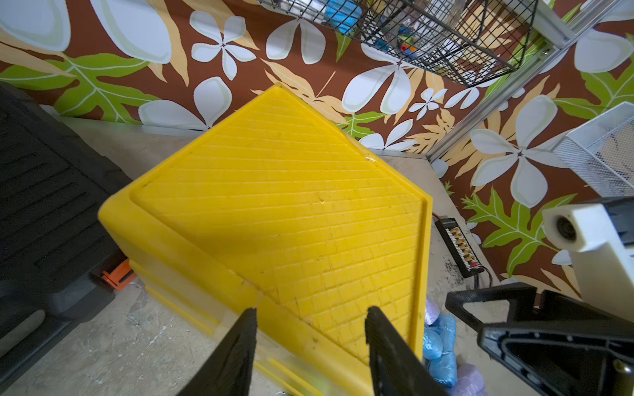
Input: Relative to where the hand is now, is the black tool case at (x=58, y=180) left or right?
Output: left
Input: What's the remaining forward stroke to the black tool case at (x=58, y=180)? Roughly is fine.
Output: around 15 centimetres
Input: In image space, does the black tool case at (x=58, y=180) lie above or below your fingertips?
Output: above
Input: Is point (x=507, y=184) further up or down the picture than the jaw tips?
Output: up
